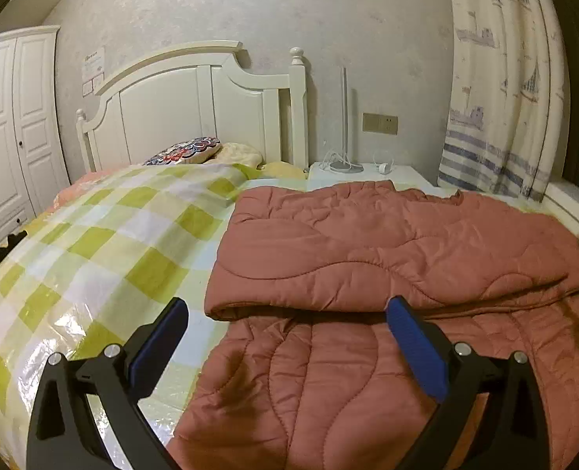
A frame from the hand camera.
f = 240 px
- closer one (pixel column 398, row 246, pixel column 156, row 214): pixel column 398, row 246
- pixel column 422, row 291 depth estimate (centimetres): 15.7
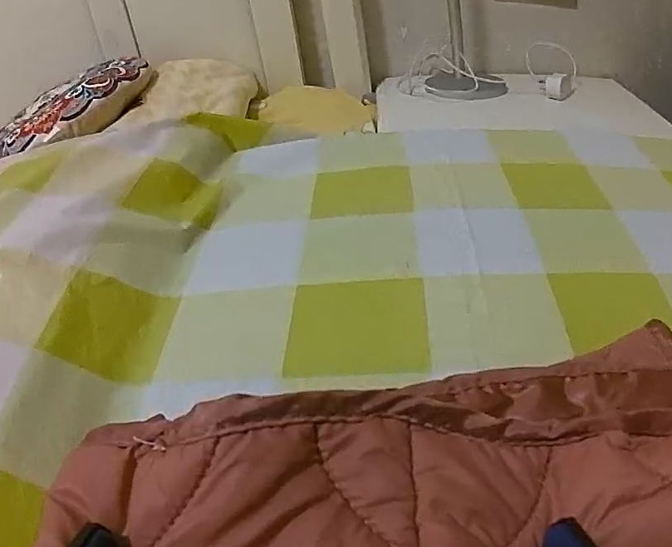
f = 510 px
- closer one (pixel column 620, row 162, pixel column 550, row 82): pixel column 620, row 162
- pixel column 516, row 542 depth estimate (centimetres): 10.1
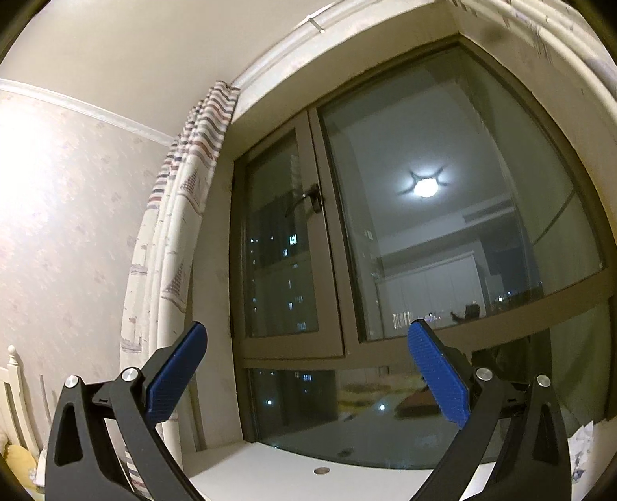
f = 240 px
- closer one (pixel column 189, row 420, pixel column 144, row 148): pixel column 189, row 420
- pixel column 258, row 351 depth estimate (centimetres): 97.0
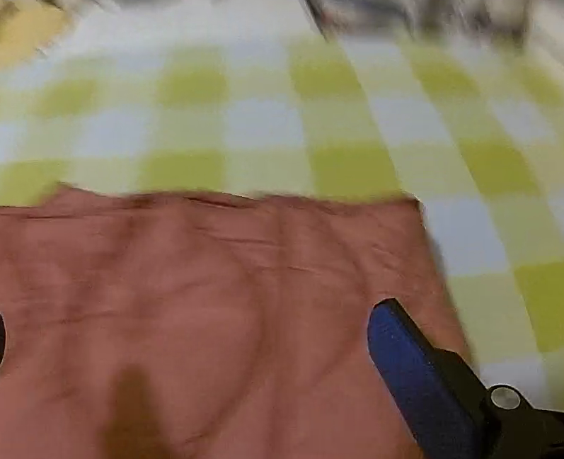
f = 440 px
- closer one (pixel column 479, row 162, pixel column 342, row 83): pixel column 479, row 162
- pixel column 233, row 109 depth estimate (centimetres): 33.7
